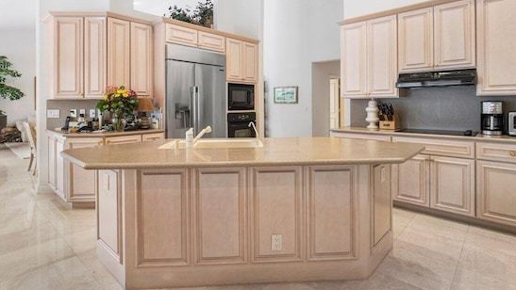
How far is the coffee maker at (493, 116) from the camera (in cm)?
329.7
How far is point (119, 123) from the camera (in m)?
4.098
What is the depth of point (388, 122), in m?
4.049
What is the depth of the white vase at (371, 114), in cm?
418.0
